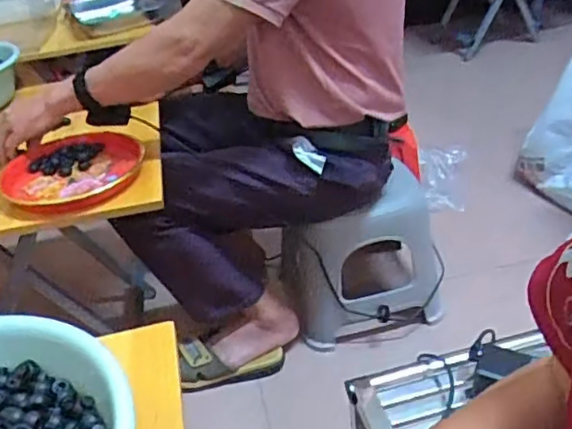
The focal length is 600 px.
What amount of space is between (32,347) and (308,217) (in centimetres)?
65.8

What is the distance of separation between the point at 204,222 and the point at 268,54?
316 millimetres

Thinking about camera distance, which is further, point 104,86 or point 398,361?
point 398,361

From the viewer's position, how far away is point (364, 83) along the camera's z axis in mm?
1030

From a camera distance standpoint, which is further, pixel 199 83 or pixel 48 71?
pixel 48 71

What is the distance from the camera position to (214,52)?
0.925 metres

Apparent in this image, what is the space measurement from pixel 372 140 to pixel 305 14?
0.881 ft

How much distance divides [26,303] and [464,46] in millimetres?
2214

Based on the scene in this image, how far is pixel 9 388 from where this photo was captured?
0.511 meters

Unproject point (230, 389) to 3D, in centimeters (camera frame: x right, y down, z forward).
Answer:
(-11.1, 35.2, 120.6)

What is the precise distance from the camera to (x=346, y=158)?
1.071 metres

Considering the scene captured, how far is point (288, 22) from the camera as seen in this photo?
36.32 inches

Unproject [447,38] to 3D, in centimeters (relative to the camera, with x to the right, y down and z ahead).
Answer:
(71.2, -77.6, 268.5)

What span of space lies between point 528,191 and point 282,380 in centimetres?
87.1

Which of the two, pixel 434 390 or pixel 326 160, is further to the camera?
pixel 326 160

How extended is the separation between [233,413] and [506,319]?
63.5 centimetres

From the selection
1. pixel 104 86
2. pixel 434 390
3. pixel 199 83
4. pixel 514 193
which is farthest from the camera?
pixel 514 193

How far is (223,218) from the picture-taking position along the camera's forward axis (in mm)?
1069

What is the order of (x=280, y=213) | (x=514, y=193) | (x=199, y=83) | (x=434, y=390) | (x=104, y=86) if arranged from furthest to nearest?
(x=514, y=193)
(x=199, y=83)
(x=280, y=213)
(x=104, y=86)
(x=434, y=390)

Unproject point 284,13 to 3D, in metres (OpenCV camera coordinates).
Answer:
(-0.003, -0.297, 0.892)

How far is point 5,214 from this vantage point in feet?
2.796

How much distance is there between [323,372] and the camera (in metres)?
1.270

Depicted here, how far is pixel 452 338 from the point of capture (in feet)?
4.416
